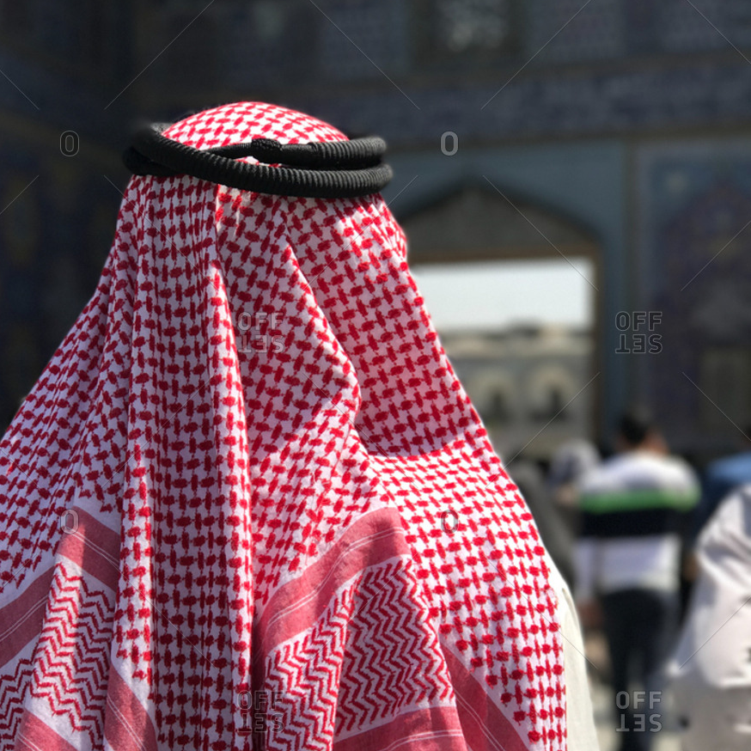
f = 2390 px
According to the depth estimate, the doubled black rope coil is 1.6 m from the camera.
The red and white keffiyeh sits 1.6 m from the camera.
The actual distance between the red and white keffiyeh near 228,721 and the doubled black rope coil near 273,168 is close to 0.4 m.
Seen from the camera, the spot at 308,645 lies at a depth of 1.6 m.
